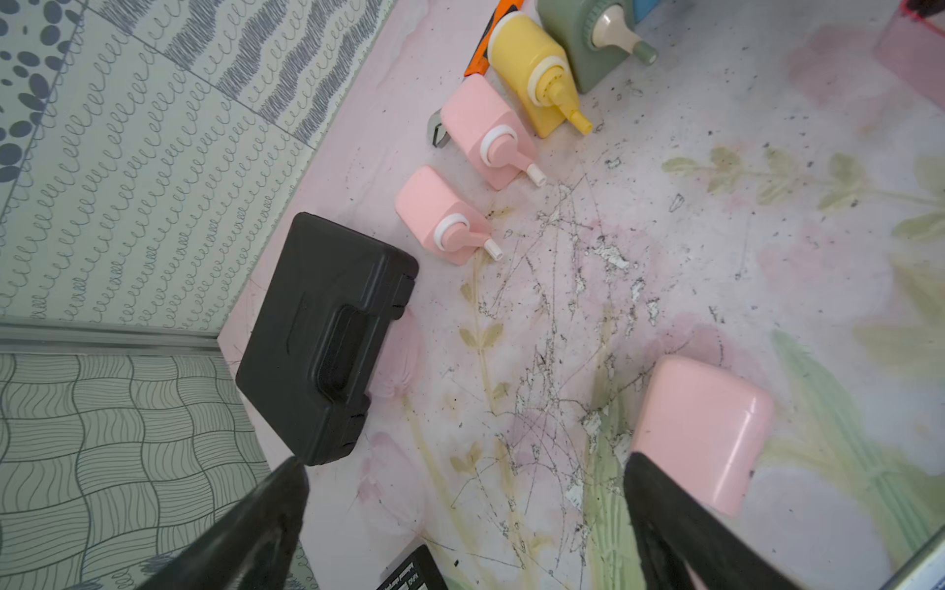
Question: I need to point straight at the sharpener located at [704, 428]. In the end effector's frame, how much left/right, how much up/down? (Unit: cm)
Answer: Right 12.2 centimetres, then down 5.0 centimetres.

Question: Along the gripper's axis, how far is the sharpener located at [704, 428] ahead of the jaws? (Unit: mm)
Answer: ~58 millimetres.

